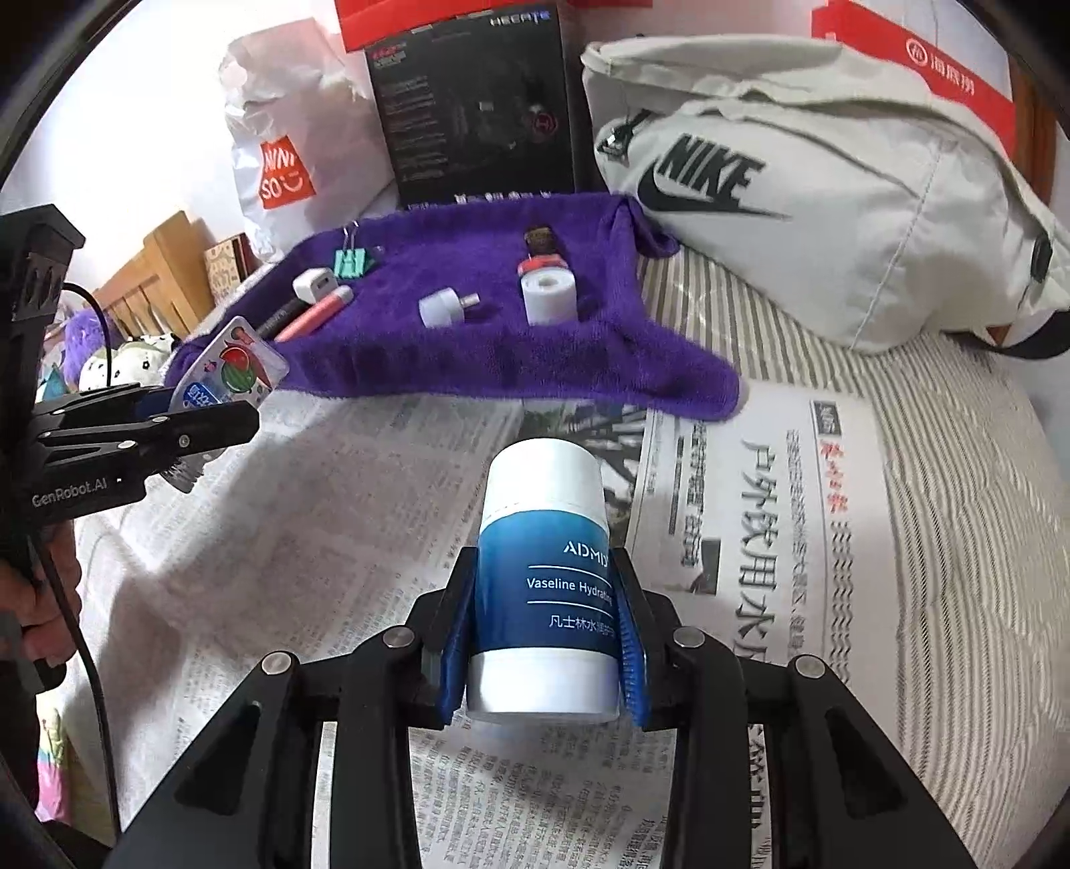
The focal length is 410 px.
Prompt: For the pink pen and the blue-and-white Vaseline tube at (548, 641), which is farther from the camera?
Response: the pink pen

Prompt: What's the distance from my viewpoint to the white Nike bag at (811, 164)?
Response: 155 millimeters

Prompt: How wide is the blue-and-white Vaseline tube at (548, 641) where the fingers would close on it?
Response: 33 millimeters

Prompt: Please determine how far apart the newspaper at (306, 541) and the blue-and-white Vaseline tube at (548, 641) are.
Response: 136 millimeters

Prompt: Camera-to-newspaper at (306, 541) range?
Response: 163 millimeters

